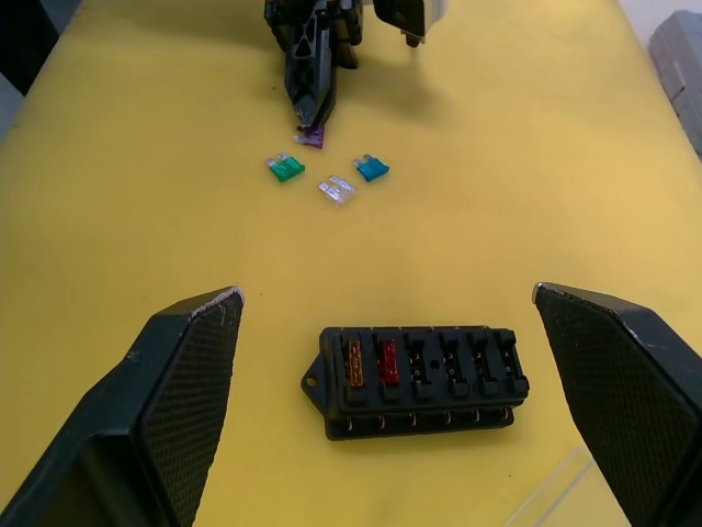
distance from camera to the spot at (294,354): 200 mm
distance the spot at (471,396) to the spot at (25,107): 273 mm
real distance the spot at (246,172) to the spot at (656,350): 216 mm
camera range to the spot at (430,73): 331 mm
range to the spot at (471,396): 185 mm
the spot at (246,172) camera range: 244 mm
